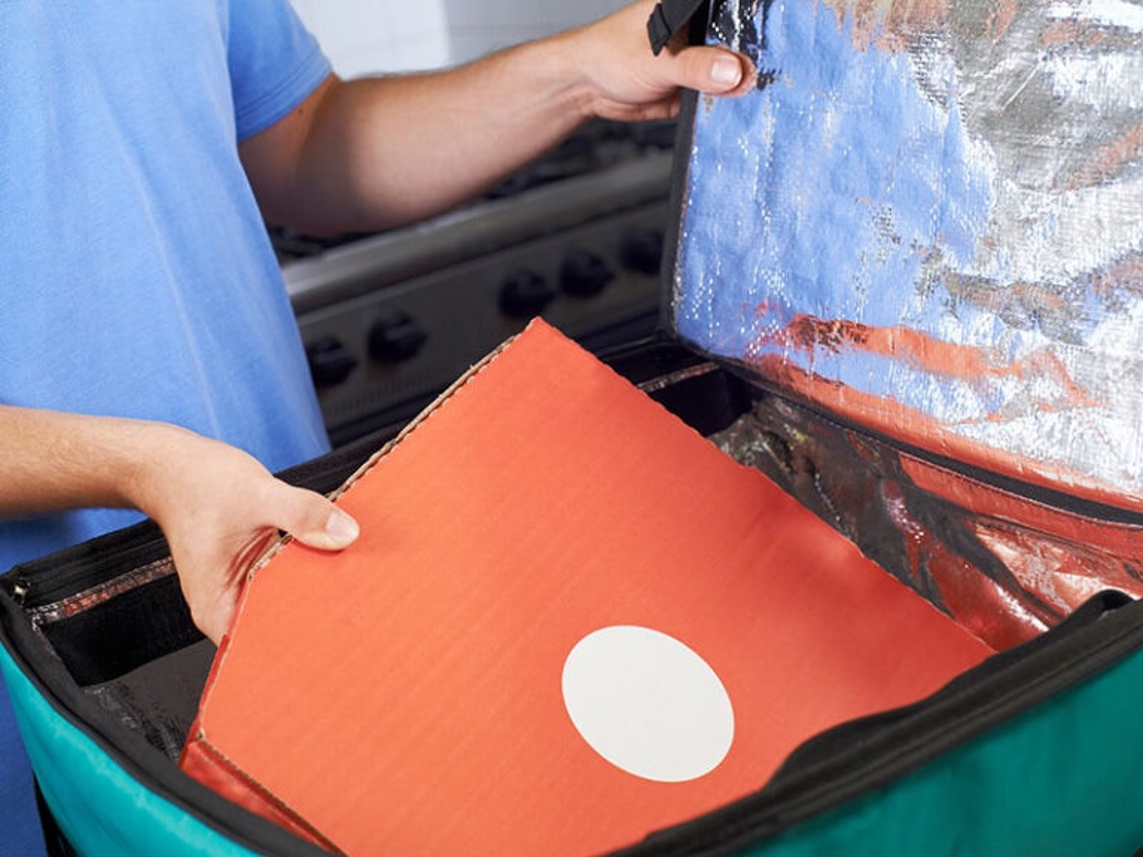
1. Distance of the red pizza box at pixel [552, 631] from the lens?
~79.8 cm
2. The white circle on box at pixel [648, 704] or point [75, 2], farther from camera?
Point [75, 2]
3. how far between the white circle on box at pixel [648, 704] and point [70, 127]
~46.9 cm
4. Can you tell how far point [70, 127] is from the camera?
~99.4 cm
